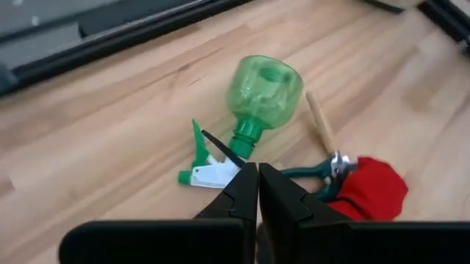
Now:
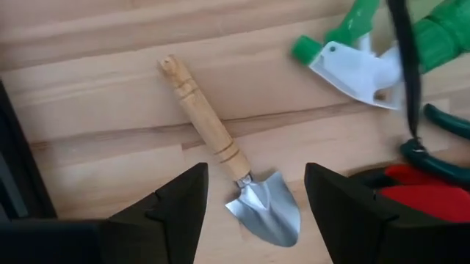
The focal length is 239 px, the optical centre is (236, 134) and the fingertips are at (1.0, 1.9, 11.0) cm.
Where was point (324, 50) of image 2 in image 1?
[193, 172]
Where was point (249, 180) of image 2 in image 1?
out of view
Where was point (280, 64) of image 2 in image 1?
[177, 191]
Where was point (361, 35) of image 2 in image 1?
[207, 157]
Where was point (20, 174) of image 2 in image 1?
out of view
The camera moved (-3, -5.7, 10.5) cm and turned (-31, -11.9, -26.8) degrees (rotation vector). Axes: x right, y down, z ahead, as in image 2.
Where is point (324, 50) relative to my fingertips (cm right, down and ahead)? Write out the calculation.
Same point in image 1: (193, 172)
Lens distortion: small
With the camera's turn undone = (193, 172) rotated by (31, 11.9, 26.8) degrees = (260, 29)
Disparity in x = 260 - 324 = -64 px
Pixels from centre = 260 - 236 = 24 px
Depth = (focal length × move right - pixels from centre × move ahead) / disparity = (239 × (-3) - 24 × 10.5) / (-64) = (-717 - 252) / (-64) = -969 / (-64) = 15.1 cm
Right of the camera = (x - centre x) × depth / focal length = (324 - 236) × 15.1 / 239 = 5.6 cm
Down from the camera = (y - centre y) × depth / focal length = (50 - 134) × 15.1 / 239 = -5.3 cm
Offset = (right, down, depth) - fingertips = (5.6, -5.3, 15.1) - (1.0, 1.9, 11.0) = (4.6, -7.2, 4.1) cm
Would closing now pinch that exact spot? no
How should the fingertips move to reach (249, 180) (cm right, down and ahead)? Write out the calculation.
Same point in image 1: out of view, so can't triangulate
Depth ≈ 17.1 cm
Right of the camera = (x - centre x) × depth / focal length = (249 - 236) × 17.1 / 239 = 0.9 cm
Down from the camera = (y - centre y) × depth / focal length = (180 - 134) × 17.1 / 239 = 3.3 cm
Offset = (right, down, depth) - fingertips = (0.9, 3.3, 17.1) - (1.0, 1.9, 11.0) = (-0.1, 1.4, 6.1) cm
Would closing now pinch that exact spot? no
